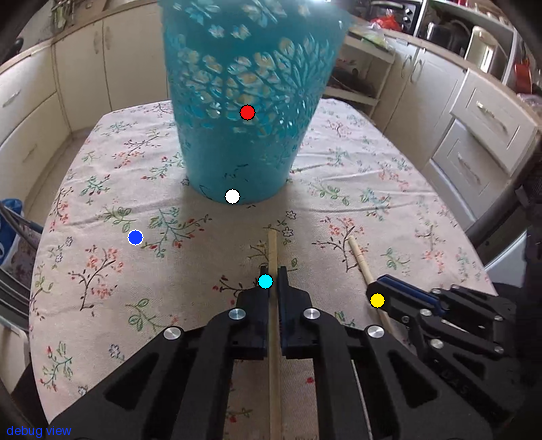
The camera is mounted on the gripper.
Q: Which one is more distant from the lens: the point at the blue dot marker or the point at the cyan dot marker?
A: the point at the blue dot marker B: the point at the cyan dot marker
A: A
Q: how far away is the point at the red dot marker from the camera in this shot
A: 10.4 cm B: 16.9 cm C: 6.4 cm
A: A
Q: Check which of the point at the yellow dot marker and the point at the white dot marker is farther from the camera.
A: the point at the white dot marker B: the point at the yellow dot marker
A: A
